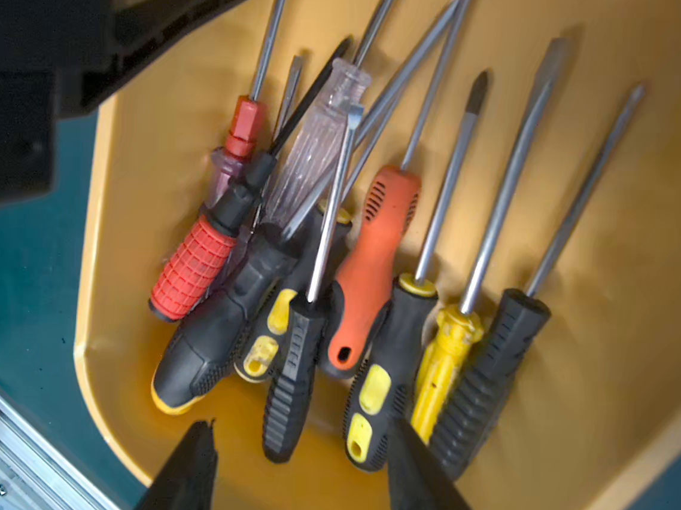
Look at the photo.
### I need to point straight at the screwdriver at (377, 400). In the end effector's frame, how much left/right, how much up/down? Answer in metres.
0.033 metres right, 0.038 metres down

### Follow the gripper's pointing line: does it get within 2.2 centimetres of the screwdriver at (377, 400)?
no

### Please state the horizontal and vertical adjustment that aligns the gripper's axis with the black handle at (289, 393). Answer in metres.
0.001 metres left, 0.038 metres down

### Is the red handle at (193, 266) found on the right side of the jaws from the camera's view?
no

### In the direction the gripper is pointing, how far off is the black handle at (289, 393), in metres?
0.054 metres

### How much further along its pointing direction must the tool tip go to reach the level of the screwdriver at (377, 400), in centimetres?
5.1 centimetres

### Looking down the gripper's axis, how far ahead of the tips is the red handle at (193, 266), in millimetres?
68 millimetres

